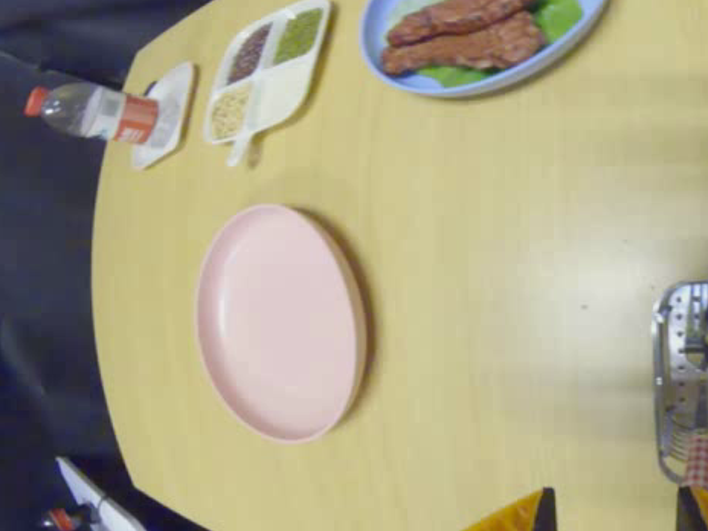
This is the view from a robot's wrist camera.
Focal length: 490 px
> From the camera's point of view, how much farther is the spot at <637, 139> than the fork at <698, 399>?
approximately 4.7 cm
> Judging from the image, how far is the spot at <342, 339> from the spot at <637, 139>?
approximately 26.9 cm
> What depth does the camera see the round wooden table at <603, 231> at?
approximately 27.0 cm
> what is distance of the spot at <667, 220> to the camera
approximately 24.5 cm
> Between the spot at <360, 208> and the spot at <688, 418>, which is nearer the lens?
the spot at <688, 418>
